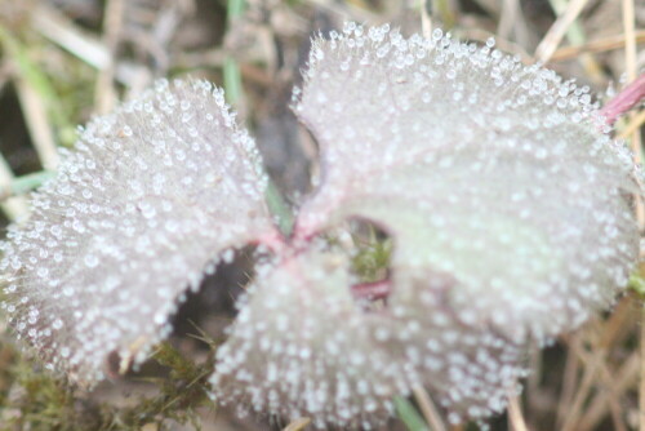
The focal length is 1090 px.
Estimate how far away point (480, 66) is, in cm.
6.7
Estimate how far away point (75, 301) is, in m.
0.065
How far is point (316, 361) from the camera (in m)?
0.060
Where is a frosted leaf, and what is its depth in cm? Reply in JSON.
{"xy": [355, 347], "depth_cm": 6.0}
